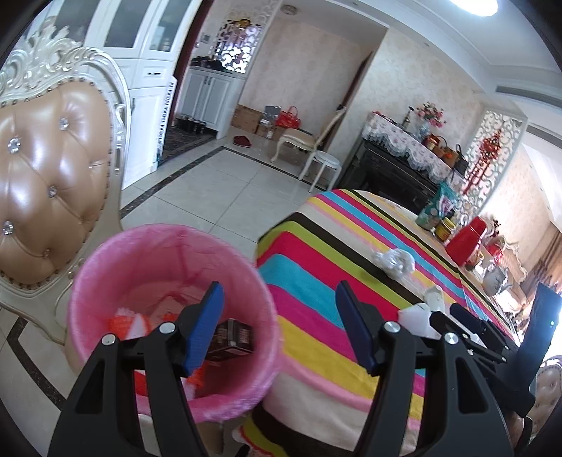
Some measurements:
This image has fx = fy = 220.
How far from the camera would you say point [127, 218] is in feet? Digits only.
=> 4.0
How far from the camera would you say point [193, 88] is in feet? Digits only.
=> 7.9
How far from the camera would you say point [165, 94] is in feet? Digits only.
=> 4.2
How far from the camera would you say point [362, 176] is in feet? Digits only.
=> 7.9
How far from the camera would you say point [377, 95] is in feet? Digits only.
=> 6.9
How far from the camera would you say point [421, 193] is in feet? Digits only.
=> 7.6
